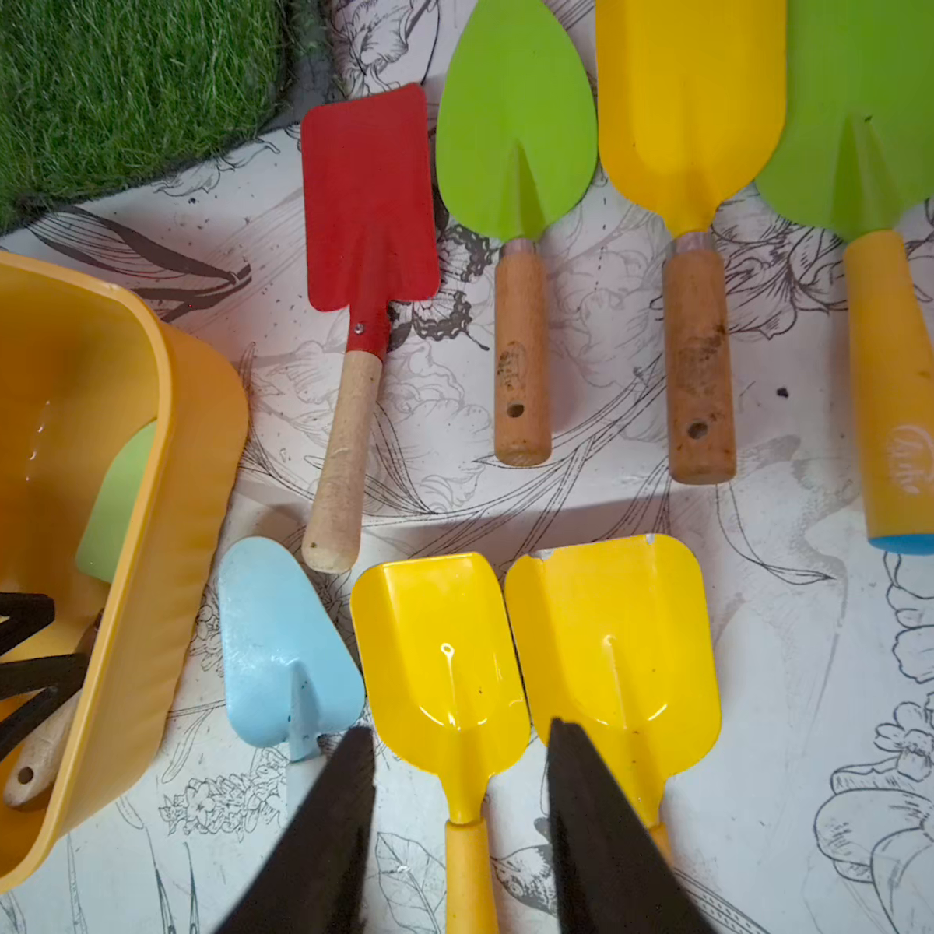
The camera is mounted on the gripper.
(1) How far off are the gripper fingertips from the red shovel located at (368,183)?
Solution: That's about 0.229 m.
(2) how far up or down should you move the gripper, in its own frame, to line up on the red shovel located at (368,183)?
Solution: You'd move 0.085 m up.
